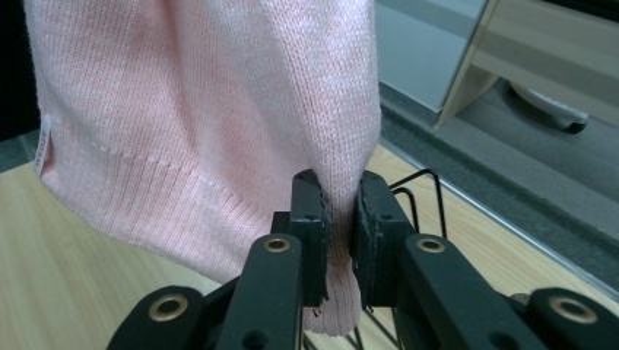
Input: Depth estimate for the point at (191, 165), please. Give it in cm. No need to be exact.
Output: Roughly 16 centimetres
Input: Depth estimate for the point at (451, 225), please. Give it in cm. No need to be exact.
Output: Roughly 39 centimetres
Input: Depth estimate for the point at (384, 143), please. Give it in cm. No need to be exact.
Output: Roughly 137 centimetres
